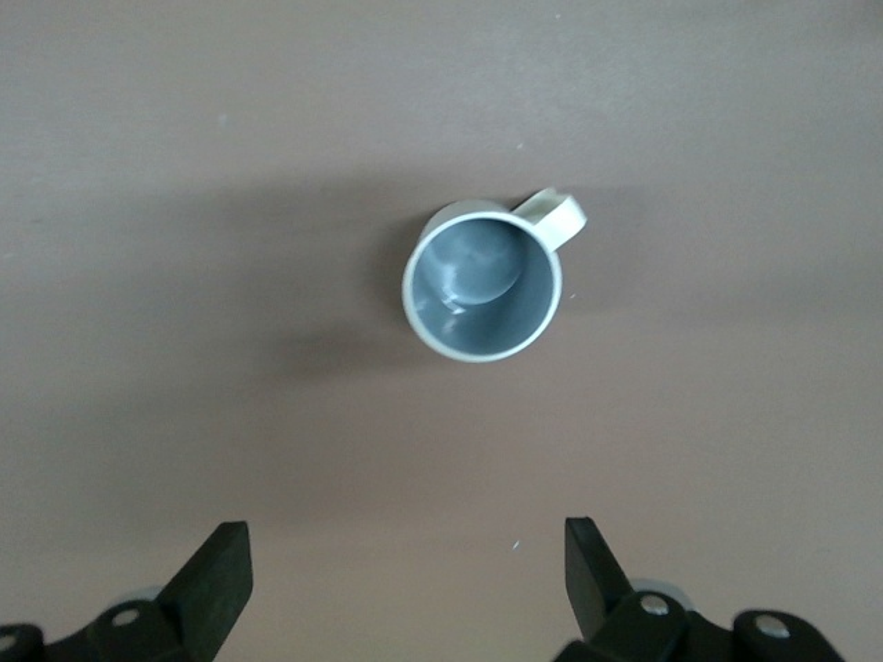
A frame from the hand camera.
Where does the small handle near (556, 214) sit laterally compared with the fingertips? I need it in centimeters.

right by 7.1

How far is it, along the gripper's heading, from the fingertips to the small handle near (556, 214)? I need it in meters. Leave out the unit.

0.129

